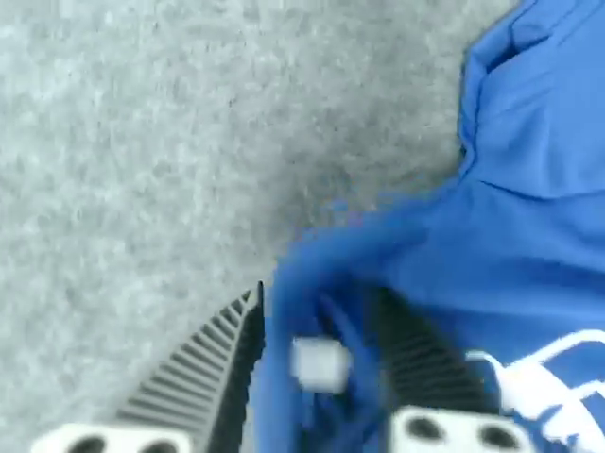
Question: What is the Euclidean distance between the blue shirt seen at (530, 216) and pixel (234, 262), in cm?
Answer: 10.8

Question: What is the Euclidean distance between pixel (414, 260) and pixel (213, 276), in cm?
Answer: 7.5

Question: What is the Euclidean distance between pixel (282, 202) and pixel (231, 361), in cm?
Answer: 7.7

Question: What is the Euclidean distance between pixel (160, 115) and pixel (82, 312), in cm?
Answer: 8.1

Question: camera to the blue shirt seen at (530, 216) distance pls
(Unit: cm)
Answer: 14.9

Question: i need the depth for pixel (213, 276)
(Unit: cm)
Answer: 16.4

Question: Tell me how far into the scene pixel (234, 262) sits, measured from the camera. (Unit: cm)
Answer: 16.3

Question: What depth would a depth sensor at the camera report for pixel (231, 361), in cm?
Answer: 9.7

